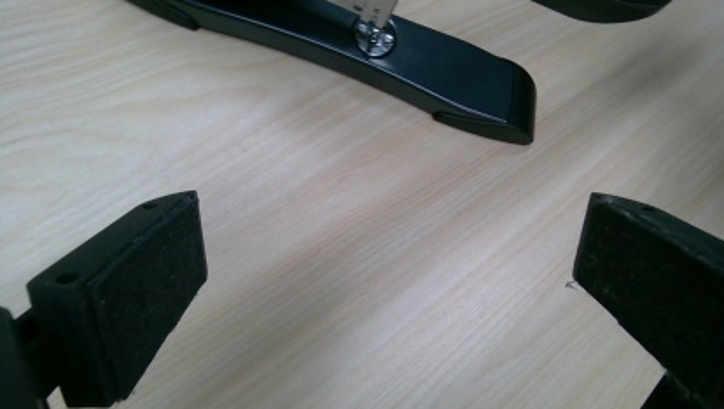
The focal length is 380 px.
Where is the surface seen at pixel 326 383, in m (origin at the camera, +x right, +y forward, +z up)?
(-0.015, 0.155, -0.074)

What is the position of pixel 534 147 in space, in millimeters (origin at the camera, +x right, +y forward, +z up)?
(103, 226, 34)

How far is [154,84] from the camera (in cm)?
17.4

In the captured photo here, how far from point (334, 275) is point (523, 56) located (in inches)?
7.52

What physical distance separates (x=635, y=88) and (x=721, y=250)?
0.262 meters

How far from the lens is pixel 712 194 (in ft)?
0.846

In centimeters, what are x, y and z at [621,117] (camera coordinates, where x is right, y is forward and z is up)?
(17.7, 25.6, 5.9)

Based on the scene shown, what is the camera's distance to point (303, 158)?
18.3cm

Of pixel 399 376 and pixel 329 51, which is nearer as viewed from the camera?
pixel 399 376

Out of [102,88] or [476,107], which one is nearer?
[102,88]

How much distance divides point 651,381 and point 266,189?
222 mm

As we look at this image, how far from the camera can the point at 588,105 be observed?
25.1cm

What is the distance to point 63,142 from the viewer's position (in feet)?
0.513

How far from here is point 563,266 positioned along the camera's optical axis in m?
0.206

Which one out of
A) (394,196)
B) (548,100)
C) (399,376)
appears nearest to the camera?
(399,376)

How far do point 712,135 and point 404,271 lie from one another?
273 mm

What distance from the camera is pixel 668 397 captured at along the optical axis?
19.7 cm

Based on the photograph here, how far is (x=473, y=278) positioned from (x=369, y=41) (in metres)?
0.132

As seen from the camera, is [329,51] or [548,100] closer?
[329,51]

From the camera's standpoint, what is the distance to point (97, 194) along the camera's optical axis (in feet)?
0.504

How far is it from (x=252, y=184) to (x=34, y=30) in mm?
117

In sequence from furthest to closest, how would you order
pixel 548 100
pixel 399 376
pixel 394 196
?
pixel 548 100 > pixel 394 196 > pixel 399 376

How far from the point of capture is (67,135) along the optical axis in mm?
158
